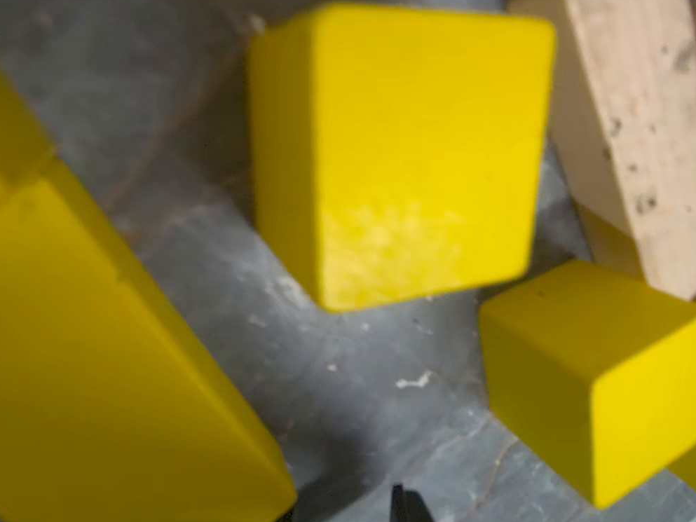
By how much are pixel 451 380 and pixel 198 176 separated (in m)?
0.068

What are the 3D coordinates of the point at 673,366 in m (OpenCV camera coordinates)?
(0.057, 0.017, 0.084)

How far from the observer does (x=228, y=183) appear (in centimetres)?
7.2

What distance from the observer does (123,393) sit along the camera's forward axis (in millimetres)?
59

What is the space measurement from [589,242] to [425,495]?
6.7 centimetres

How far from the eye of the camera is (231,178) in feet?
0.237

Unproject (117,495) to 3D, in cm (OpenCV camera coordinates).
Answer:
(-3.1, 3.0, 6.4)

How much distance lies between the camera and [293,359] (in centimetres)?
8.7

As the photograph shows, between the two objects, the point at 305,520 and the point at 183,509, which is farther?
the point at 305,520

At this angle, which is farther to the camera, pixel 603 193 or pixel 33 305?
pixel 603 193

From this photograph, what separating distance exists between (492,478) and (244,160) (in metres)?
0.098

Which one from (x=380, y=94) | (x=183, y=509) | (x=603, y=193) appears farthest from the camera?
(x=603, y=193)

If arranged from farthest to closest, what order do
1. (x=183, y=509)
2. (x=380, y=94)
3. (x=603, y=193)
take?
(x=603, y=193) > (x=183, y=509) > (x=380, y=94)

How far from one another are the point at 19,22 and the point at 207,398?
0.166 ft

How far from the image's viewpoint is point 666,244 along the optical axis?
9.9 cm

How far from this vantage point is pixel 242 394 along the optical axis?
84 mm

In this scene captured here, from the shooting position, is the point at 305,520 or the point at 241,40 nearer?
the point at 241,40

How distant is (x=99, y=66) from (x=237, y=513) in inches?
2.53

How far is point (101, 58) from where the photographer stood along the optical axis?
0.199 feet

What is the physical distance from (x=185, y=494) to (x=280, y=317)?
0.029m

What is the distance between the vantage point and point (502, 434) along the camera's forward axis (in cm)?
11.7

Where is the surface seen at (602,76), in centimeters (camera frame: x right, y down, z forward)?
(4.3, -2.9, 7.9)

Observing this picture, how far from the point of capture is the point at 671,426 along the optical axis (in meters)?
0.090
